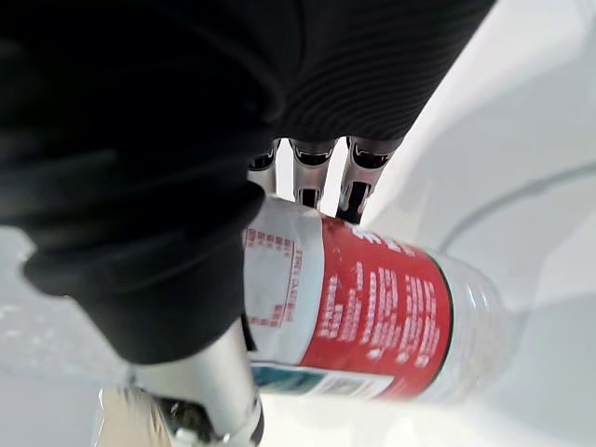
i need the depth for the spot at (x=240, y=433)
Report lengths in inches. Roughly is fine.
3 inches

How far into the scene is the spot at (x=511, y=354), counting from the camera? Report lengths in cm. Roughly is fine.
12 centimeters

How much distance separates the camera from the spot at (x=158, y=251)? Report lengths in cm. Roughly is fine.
5 centimeters

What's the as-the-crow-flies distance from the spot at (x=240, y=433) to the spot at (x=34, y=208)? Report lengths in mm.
75 millimeters

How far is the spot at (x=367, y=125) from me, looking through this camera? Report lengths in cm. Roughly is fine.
8 centimeters

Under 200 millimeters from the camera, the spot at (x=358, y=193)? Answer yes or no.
Yes

